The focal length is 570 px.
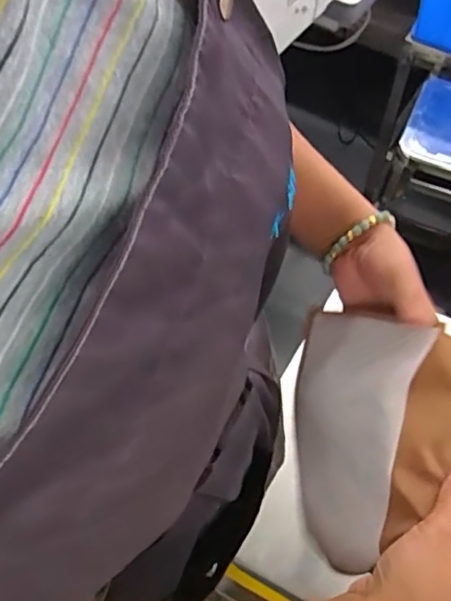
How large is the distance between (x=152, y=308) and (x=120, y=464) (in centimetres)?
5.7

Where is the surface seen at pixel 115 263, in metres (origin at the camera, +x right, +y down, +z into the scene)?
(-0.033, -0.011, 0.178)

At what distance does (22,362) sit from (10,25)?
9.8 centimetres

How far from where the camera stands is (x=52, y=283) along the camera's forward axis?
0.624 ft

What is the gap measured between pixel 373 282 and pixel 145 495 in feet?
0.852

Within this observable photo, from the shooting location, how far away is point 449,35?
132.2 centimetres

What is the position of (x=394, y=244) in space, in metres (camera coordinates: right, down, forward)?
(0.126, -0.041, 0.424)

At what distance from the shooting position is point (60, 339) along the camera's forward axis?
190mm

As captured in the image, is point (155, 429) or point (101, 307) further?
point (155, 429)

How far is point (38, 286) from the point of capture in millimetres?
186

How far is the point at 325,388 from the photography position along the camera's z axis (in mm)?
428

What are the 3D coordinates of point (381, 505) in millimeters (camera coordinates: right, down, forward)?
(101, 133, 356)

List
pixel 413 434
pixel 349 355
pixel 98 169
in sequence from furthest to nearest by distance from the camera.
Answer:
1. pixel 349 355
2. pixel 413 434
3. pixel 98 169

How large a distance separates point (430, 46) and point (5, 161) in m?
1.399

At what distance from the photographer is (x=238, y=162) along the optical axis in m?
0.241

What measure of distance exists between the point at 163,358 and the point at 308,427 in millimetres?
260

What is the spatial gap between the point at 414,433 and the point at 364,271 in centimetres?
12.6

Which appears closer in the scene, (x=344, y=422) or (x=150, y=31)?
(x=150, y=31)

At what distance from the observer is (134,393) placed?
0.197 m

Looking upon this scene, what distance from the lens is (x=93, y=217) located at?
0.635 ft

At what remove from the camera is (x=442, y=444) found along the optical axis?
14.39 inches

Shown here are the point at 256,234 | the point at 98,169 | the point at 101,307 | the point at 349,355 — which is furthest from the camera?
the point at 349,355

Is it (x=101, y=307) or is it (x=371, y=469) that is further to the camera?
(x=371, y=469)
